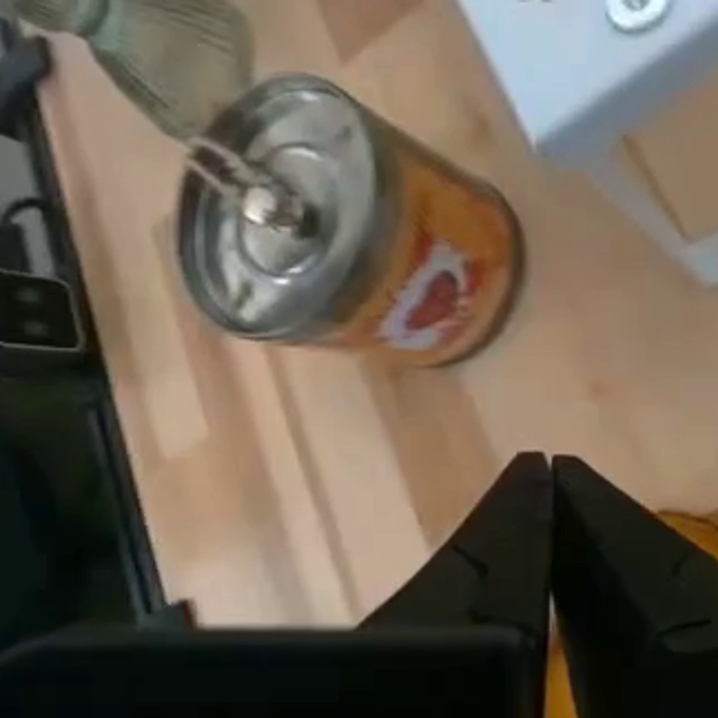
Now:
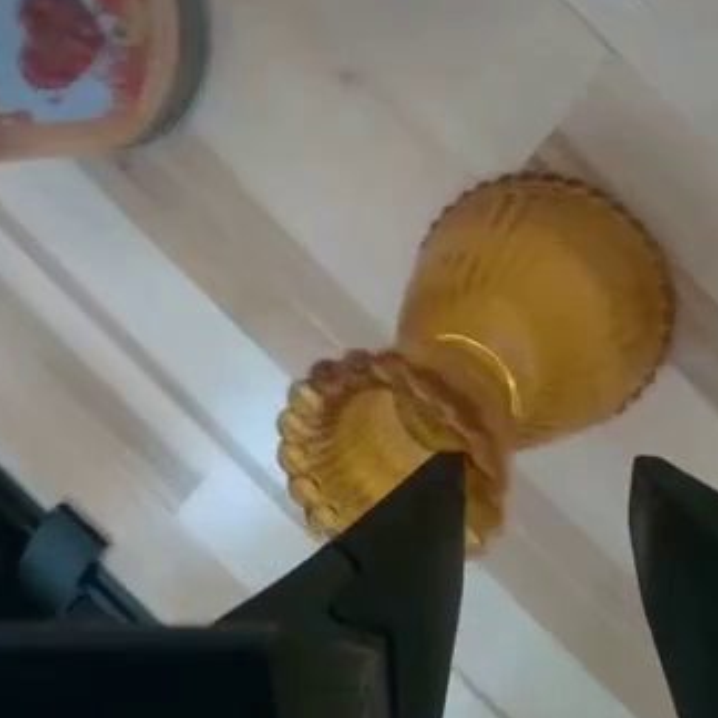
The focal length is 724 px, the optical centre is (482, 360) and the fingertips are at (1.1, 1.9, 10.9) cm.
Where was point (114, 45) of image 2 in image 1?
[456, 315]
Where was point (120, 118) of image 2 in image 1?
[428, 354]
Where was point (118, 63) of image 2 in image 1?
[451, 325]
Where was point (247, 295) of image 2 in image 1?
[439, 505]
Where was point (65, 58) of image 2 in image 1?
[429, 316]
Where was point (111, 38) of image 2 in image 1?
[458, 310]
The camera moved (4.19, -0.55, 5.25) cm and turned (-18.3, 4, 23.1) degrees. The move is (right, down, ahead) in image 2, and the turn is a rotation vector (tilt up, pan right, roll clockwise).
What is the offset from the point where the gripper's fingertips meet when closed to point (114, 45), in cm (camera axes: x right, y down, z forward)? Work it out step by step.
Match in image 1: (456, 315)
Lens distortion: small
Without the rotation = (456, 315) rotated by (18.3, -4, -23.1) degrees = (337, 101)
Shift in x = 337 - 114 = 223 px
Pixels from centre = 337 - 482 = -145 px
Depth = (focal length × move right - pixels from centre × move ahead) / shift = (724 × 4.19 - (-145) × 5.25) / 223 = (3033.56 - (-761.25)) / 223 = 3794.81 / 223 = 17.0 cm
Right of the camera = (x - centre x) × depth / focal length = (114 - 482) × 17.0 / 724 = -8.6 cm
Down from the camera = (y - centre y) × depth / focal length = (45 - 360) × 17.0 / 724 = -7.4 cm
Offset = (right, down, depth) - fingertips = (-8.6, -7.4, 17.0) - (1.1, 1.9, 10.9) = (-9.7, -9.3, 6.1) cm
Between the fingers? no
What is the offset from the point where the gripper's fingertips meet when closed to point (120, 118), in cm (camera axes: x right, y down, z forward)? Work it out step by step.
Match in image 1: (428, 354)
Lens distortion: small
Without the rotation = (428, 354) rotated by (18.3, -4, -23.1) degrees = (328, 154)
Shift in x = 328 - 120 = 208 px
Pixels from centre = 328 - 482 = -154 px
Depth = (focal length × move right - pixels from centre × move ahead) / shift = (724 × 4.19 - (-154) × 5.25) / 208 = (3033.56 - (-808.5)) / 208 = 3842.06 / 208 = 18.5 cm
Right of the camera = (x - centre x) × depth / focal length = (120 - 482) × 18.5 / 724 = -9.2 cm
Down from the camera = (y - centre y) × depth / focal length = (118 - 360) × 18.5 / 724 = -6.2 cm
Offset = (right, down, depth) - fingertips = (-9.2, -6.2, 18.5) - (1.1, 1.9, 10.9) = (-10.3, -8.1, 7.6) cm
Between the fingers? no
